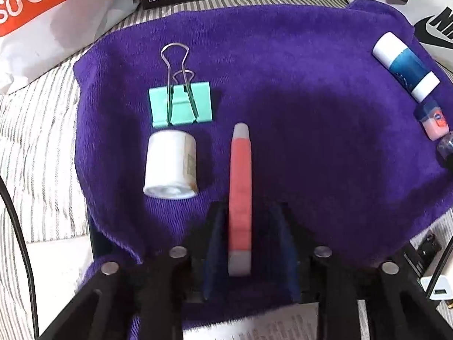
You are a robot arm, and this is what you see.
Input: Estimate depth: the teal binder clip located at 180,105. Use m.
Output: 0.142 meters
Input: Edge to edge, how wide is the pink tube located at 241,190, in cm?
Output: 1.2 centimeters
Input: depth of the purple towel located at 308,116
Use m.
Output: 0.161 meters
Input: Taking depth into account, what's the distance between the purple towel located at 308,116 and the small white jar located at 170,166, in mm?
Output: 104 millimeters
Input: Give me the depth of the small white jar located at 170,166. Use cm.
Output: 10.8 centimeters
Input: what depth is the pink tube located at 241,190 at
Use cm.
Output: 11.7 centimeters
